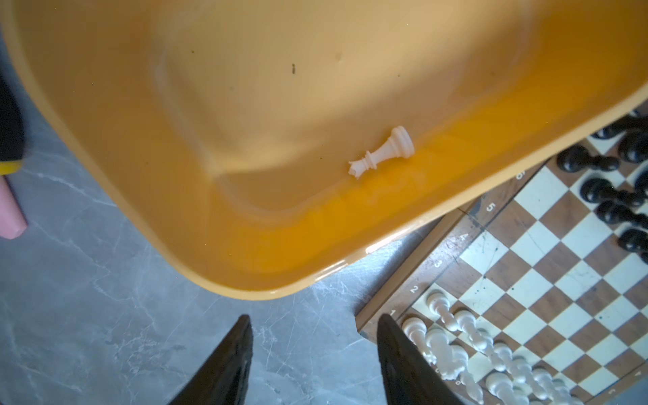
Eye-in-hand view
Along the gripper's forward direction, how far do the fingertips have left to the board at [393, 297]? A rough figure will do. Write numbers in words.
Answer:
Six centimetres
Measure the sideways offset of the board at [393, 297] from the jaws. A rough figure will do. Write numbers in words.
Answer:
Right by six centimetres
